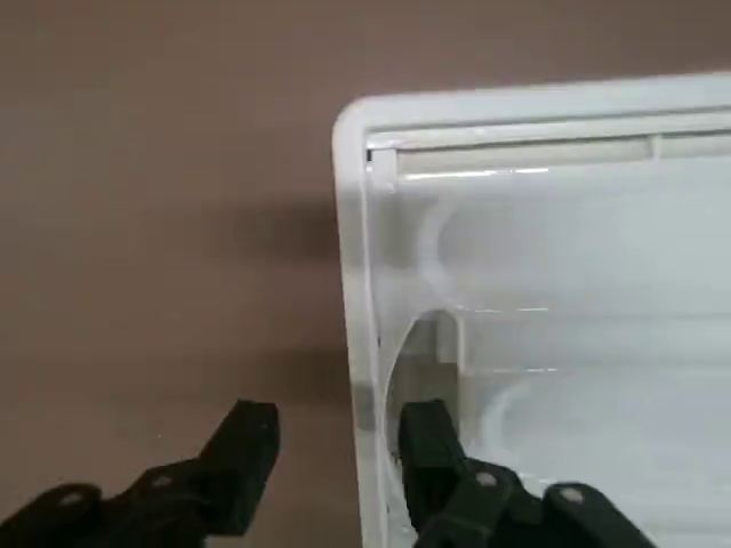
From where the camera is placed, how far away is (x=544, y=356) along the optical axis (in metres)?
0.206

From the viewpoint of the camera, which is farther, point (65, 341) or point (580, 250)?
point (65, 341)

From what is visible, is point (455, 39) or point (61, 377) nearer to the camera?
point (455, 39)

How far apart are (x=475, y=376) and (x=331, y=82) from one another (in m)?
0.154

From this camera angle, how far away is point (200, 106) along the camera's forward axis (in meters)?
0.210

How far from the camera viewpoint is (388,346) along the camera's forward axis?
22.4cm

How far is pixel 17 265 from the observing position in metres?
0.237

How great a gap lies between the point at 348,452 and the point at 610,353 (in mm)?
144

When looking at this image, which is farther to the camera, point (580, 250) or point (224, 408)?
point (224, 408)

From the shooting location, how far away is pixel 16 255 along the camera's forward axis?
235 millimetres

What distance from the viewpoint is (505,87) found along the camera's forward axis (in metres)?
0.193

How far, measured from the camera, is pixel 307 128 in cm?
20.7

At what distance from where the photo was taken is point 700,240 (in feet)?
0.589

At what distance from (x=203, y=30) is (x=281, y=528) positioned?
0.272 metres

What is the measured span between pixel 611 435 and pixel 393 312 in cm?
11.9

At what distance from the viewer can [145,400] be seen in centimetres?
25.1

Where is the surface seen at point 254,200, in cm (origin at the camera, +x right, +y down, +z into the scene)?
(-5.7, -3.9, 21.8)

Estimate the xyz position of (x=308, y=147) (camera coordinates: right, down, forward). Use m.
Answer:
(-0.029, -0.062, 0.209)

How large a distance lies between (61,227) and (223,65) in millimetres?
121

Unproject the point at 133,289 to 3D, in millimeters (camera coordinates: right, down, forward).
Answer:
(-126, 6, 235)

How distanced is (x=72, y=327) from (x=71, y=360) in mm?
20
